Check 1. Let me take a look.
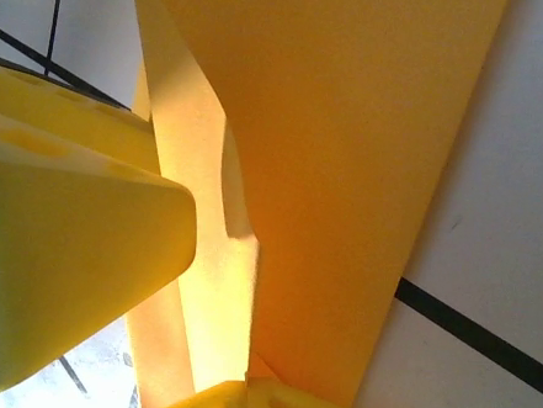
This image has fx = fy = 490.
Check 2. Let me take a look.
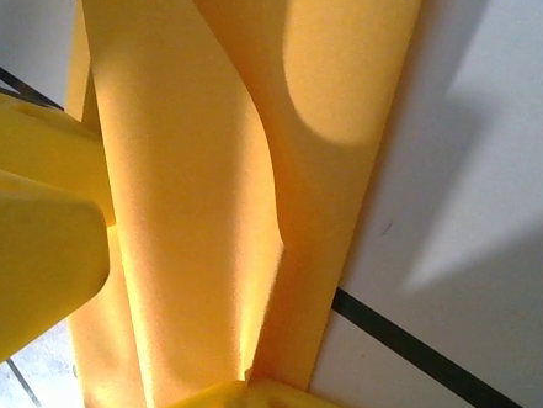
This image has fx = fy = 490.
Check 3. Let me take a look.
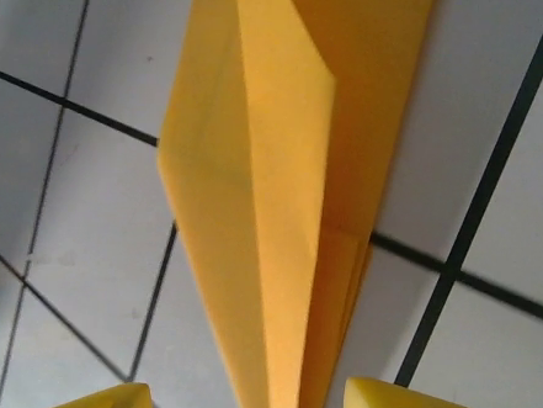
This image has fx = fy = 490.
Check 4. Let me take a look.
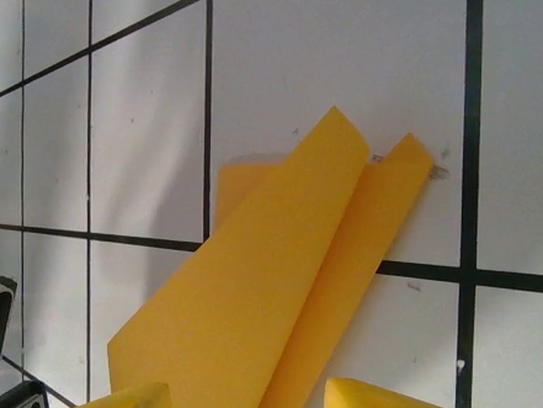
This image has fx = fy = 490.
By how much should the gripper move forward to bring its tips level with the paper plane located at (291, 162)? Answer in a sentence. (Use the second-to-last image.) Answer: The forward offset of the paper plane located at (291, 162) from the gripper's fingertips along the gripper's pointing direction is 7.6 centimeters.
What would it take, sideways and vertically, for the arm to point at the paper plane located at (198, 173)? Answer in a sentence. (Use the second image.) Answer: Along its own axes, the gripper should go toward the paper plane located at (198, 173) by 0.9 centimeters left and 4.2 centimeters up.
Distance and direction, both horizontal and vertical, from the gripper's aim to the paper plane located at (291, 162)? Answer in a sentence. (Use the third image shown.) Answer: Along its own axes, the gripper should go toward the paper plane located at (291, 162) by 1.5 centimeters right and 2.3 centimeters up.
